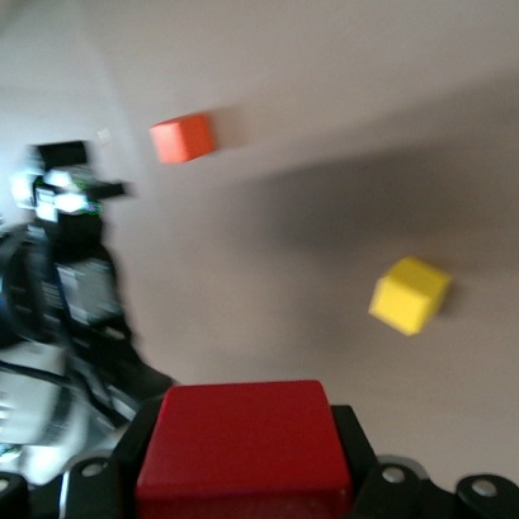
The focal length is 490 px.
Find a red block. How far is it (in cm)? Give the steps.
Location: (237, 451)
Edges: (141, 466), (348, 466)
Apparent size = 348 - 141 = 207 px
Actual size ≈ 4.9 cm
Distance = focal length × actual size / apparent size = 490 × 4.9 / 207 = 11.6 cm
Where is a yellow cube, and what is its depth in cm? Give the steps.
Location: (409, 296)
Edges: (392, 328), (425, 261)
Apparent size = √((425 - 392)² + (328 - 261)²) = 75 px
Actual size ≈ 7.6 cm
Distance = focal length × actual size / apparent size = 490 × 7.6 / 75 = 49.7 cm
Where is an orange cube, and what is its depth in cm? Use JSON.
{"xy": [184, 140], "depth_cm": 59.8}
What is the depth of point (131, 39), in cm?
64.3
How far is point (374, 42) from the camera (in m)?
0.431
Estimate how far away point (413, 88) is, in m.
0.427
